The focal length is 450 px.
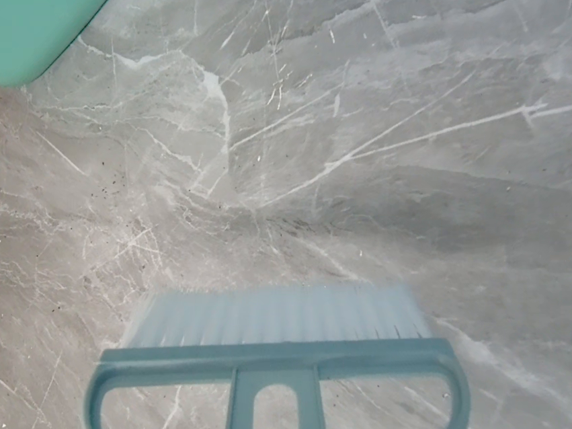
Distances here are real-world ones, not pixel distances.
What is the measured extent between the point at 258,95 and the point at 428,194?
11.0cm

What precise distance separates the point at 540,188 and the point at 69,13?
1.015 ft

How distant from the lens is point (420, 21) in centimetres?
23.0

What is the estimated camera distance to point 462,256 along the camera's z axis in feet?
0.652

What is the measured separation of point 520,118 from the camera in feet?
0.660

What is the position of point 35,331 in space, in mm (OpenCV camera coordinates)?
(-169, 74, 298)

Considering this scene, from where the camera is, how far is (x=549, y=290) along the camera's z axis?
7.17 inches

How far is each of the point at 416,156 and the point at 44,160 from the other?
26.2 cm

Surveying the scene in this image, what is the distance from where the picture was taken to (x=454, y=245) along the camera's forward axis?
20.1 centimetres

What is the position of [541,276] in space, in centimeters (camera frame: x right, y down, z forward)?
(10.3, 2.4, 18.4)

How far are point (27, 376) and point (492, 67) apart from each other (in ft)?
1.058

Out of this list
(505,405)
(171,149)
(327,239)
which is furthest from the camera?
(171,149)

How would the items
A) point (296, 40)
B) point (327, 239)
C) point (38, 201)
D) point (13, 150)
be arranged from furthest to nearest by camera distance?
point (13, 150)
point (38, 201)
point (296, 40)
point (327, 239)

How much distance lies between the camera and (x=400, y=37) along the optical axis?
232 millimetres

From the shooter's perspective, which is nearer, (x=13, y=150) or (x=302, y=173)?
(x=302, y=173)

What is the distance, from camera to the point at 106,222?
0.953 feet

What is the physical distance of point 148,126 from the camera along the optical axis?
292 mm

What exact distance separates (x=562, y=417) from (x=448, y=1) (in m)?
0.179

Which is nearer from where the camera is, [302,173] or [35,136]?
[302,173]

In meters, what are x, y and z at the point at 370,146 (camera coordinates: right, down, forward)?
(0.041, -0.031, 0.227)

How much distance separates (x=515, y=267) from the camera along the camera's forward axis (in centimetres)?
18.9

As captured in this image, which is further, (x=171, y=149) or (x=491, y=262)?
(x=171, y=149)

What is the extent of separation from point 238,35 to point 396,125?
0.113 m
